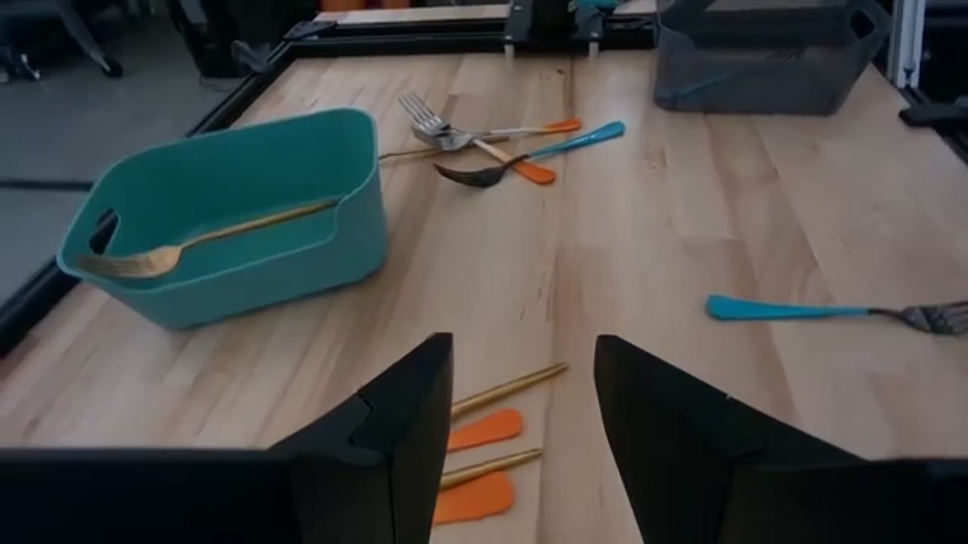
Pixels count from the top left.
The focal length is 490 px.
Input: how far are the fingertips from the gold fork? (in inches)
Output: 12.7
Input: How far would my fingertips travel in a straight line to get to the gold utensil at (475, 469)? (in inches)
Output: 6.9
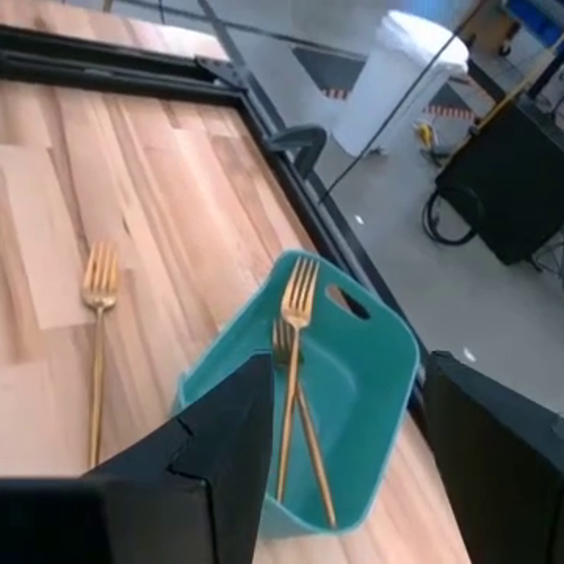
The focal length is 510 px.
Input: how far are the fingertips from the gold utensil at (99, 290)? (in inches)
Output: 14.0
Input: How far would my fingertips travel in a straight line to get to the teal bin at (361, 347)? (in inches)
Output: 14.0
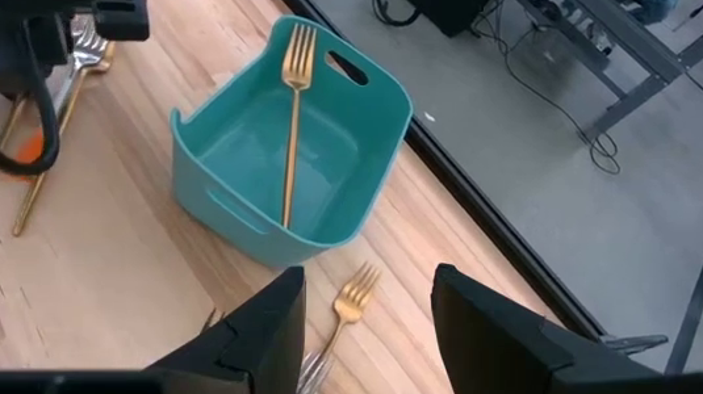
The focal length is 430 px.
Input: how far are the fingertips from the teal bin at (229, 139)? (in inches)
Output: 11.8
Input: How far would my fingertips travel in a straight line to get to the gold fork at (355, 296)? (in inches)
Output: 9.7
